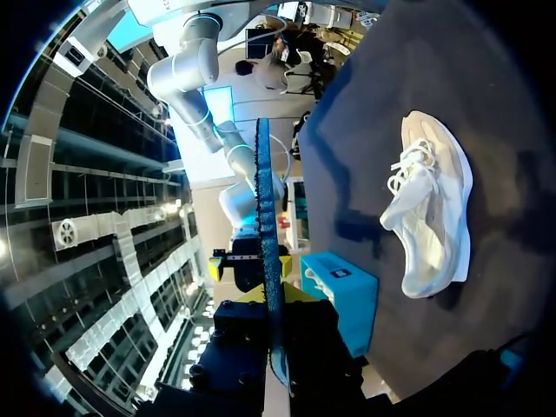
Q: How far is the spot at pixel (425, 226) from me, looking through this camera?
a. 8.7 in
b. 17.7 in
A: a
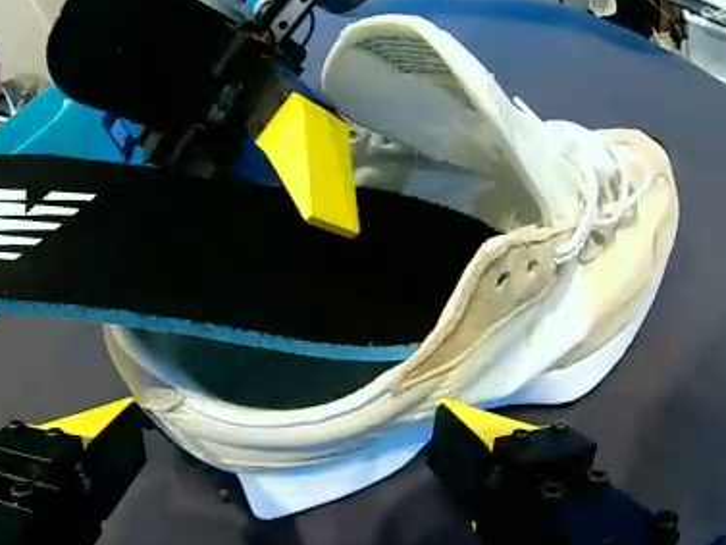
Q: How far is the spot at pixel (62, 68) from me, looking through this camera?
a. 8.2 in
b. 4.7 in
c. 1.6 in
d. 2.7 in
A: b
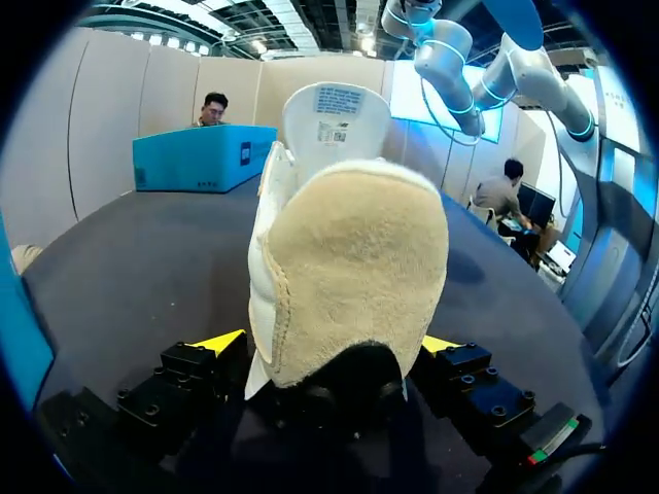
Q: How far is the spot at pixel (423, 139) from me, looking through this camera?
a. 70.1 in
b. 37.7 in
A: a
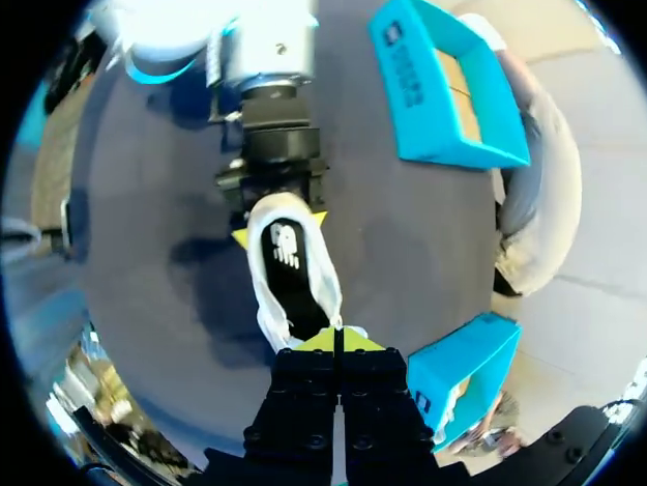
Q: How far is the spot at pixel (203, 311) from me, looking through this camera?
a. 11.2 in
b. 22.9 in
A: a
